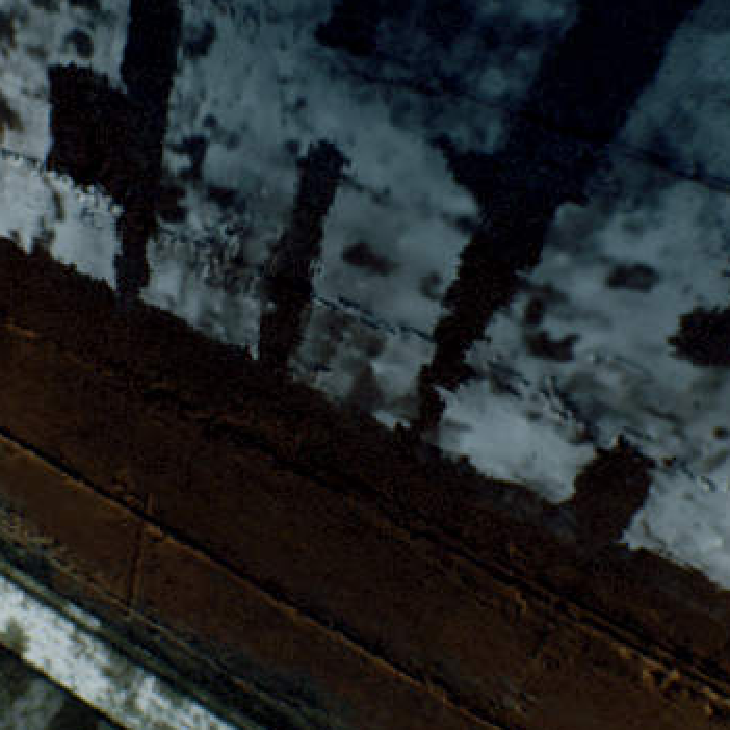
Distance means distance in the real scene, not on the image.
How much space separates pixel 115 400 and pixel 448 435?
2.02 feet

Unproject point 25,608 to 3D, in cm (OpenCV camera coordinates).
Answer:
(-82, 57, 167)

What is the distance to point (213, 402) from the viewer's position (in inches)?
44.1

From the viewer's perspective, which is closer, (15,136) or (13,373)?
(15,136)

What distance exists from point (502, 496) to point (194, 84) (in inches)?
28.1

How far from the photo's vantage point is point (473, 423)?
95cm

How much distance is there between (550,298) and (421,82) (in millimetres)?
300

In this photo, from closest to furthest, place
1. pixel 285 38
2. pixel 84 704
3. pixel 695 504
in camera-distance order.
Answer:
pixel 285 38 < pixel 695 504 < pixel 84 704

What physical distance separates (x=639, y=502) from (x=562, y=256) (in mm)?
356

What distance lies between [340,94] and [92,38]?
0.37 meters

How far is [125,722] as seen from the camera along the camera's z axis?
1631 millimetres

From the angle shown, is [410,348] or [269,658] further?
[269,658]

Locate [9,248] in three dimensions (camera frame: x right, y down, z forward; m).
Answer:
(-0.62, -0.20, 1.10)

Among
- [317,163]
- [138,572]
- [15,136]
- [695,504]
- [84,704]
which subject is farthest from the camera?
[84,704]

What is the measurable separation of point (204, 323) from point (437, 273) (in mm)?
395

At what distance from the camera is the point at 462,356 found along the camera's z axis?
901 mm

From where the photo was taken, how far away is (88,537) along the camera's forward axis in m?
1.48

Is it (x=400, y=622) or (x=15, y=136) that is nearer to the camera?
(x=15, y=136)

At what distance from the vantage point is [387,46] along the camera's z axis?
0.71m

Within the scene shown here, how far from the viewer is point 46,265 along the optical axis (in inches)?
43.0

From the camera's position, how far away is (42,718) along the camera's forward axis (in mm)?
1621

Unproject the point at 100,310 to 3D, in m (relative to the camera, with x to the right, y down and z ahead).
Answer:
(-0.45, -0.10, 1.10)

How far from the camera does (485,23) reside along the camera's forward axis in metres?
0.67
